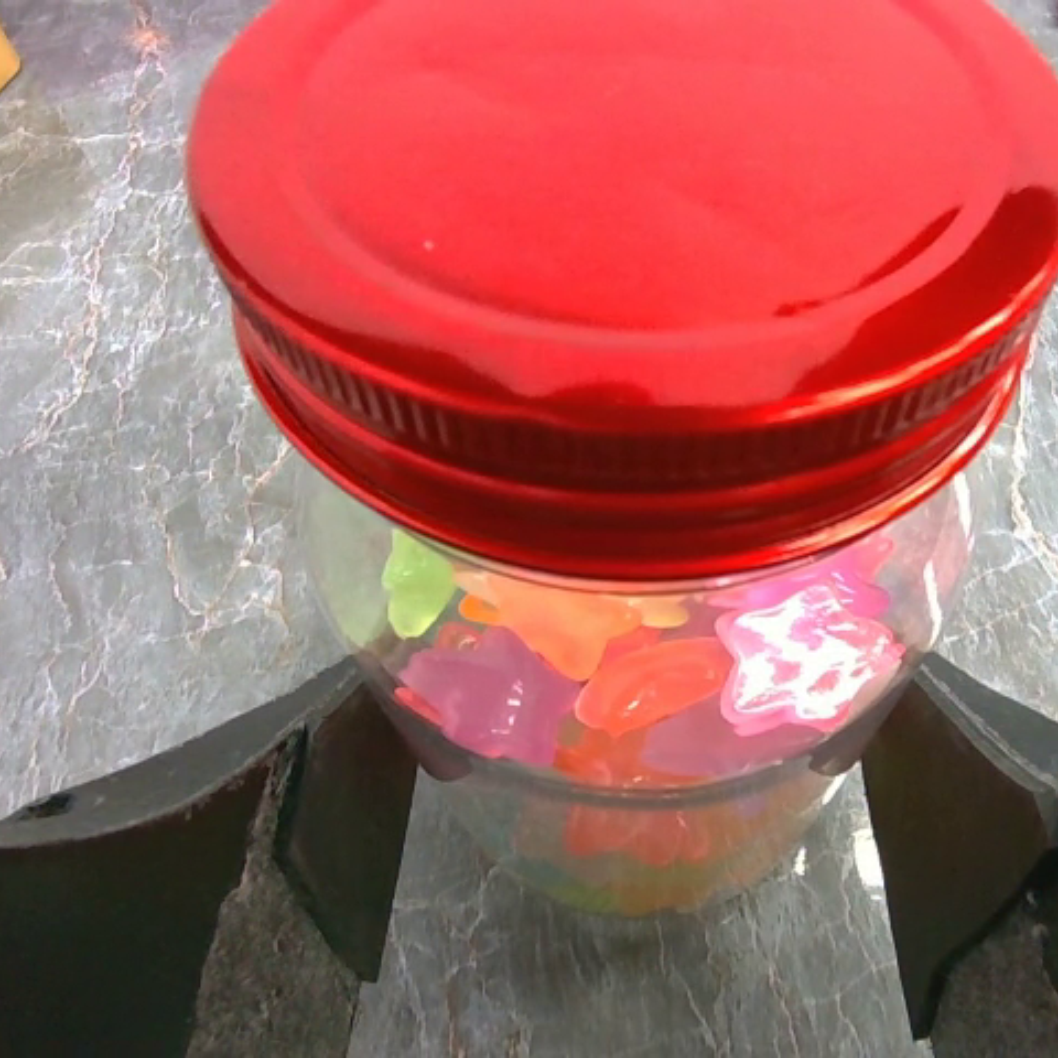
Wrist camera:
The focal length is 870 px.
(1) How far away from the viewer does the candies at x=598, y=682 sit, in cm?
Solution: It's roughly 6.9 cm from the lens.
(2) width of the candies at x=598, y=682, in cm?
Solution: Roughly 1.3 cm.
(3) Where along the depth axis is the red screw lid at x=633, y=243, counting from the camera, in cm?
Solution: Somewhere near 5.3 cm.
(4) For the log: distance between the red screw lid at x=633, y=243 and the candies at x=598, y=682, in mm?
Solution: I get 34 mm.
